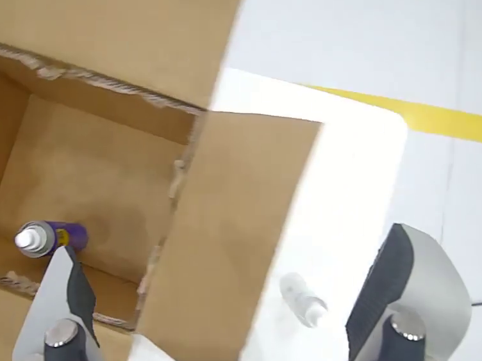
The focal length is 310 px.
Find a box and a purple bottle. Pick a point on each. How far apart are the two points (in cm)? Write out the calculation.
Box: at (63, 141), depth ≈ 46.3 cm
Purple bottle: at (41, 237), depth ≈ 36.0 cm
Gap in the image plane ≈ 14.3 cm
Depth gap = 46.3 - 36.0 = 10.3 cm
Total distance = sqrt(gap in the image plane^2 + depth gap^2) = sqrt(14.3^2 + 10.3^2) = 17.6 cm
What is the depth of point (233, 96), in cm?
47.2
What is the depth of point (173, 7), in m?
0.30
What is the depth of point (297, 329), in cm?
46.5
